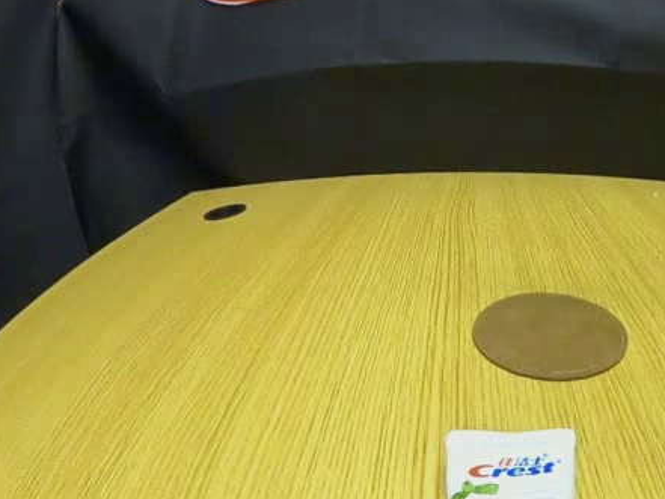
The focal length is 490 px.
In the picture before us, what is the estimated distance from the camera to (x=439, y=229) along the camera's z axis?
0.420m

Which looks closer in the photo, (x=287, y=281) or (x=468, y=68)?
(x=287, y=281)

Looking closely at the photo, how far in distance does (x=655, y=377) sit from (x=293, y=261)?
28.5 cm

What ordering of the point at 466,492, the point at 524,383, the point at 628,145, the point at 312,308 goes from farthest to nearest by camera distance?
the point at 628,145 → the point at 312,308 → the point at 524,383 → the point at 466,492

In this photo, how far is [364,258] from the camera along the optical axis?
1.243 ft

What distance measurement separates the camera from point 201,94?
0.637 m

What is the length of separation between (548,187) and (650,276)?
0.811ft

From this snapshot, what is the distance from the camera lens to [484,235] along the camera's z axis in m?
0.396

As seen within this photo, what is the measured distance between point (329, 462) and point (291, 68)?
557mm

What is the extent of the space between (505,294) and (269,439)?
7.15 inches

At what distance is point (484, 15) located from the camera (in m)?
0.524

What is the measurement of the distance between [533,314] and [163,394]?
223mm

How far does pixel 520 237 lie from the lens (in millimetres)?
385

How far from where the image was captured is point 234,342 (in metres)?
0.288

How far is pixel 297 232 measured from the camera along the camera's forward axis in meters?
0.458

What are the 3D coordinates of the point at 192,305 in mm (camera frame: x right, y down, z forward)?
(-106, 40, 350)

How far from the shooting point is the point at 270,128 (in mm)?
635

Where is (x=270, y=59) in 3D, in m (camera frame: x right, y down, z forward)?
(-0.104, -0.286, 0.602)

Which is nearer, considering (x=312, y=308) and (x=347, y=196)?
(x=312, y=308)

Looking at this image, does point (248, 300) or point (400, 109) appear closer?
point (248, 300)

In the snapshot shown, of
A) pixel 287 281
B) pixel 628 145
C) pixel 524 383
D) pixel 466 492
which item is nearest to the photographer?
pixel 466 492

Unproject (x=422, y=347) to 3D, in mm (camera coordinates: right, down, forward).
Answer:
(49, 60, 253)

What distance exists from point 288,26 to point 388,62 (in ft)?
0.497
